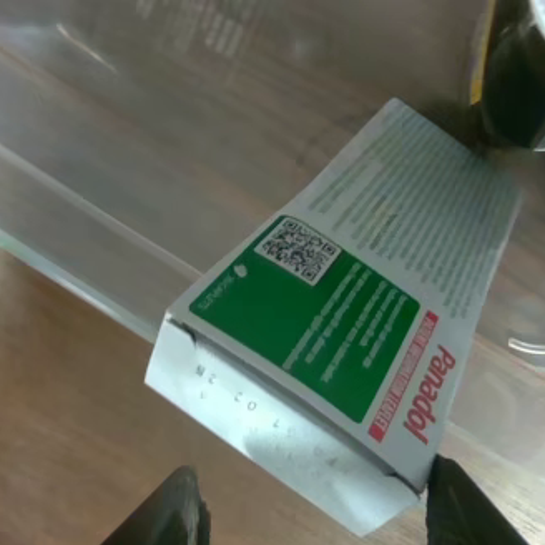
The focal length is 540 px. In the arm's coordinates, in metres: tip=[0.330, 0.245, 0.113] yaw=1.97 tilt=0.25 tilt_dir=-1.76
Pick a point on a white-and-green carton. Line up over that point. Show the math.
White-and-green carton: pixel (316, 341)
Spot straight below the gripper: (292, 486)
Gap right in the picture: about 0.002 m
Gap up in the picture: about 0.025 m
Picture right, in the arm's axes = (cos(yaw), sin(yaw)) = (cos(1.97), sin(1.97)) = (-0.389, 0.921)
Picture up, in the arm's axes = (-sin(yaw), cos(yaw)) = (-0.921, -0.389)
Move = gap right * picture right + gap up * picture up = 0.002 * (-0.389, 0.921) + 0.025 * (-0.921, -0.389) = (-0.024, -0.008) m
Target = tip + move = (0.330, 0.245) + (-0.024, -0.008) = (0.306, 0.237) m
Distance to move = sqrt((-0.024)^2 + (-0.008)^2) = 0.025 m
Lined up before the move (within 0.02 m)? 0.025 >= 0.02, so no
